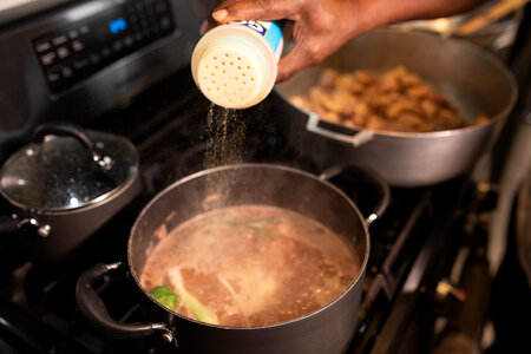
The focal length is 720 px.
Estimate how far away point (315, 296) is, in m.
0.746
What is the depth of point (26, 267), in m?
0.815
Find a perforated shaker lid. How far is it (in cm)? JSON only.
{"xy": [234, 71], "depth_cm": 65.3}
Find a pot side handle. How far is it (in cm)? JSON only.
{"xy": [102, 313], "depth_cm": 63.4}
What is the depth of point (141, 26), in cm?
92.8
